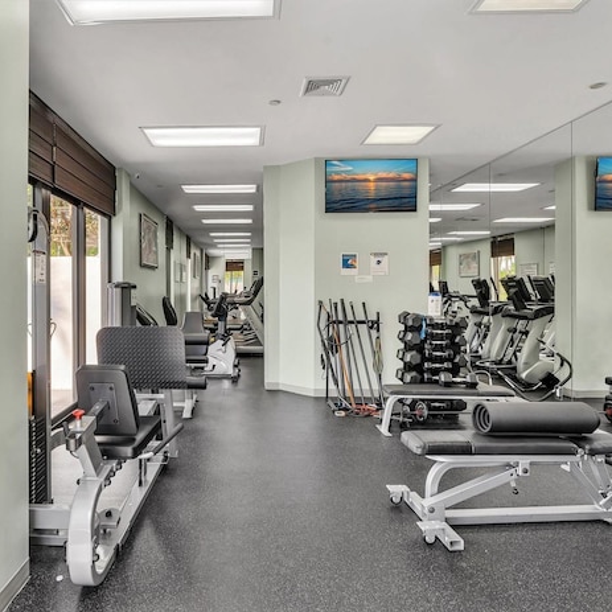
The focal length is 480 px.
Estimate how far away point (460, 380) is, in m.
4.402
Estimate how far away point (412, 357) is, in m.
4.566
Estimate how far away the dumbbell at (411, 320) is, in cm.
457.8
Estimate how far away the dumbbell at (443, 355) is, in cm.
448.4
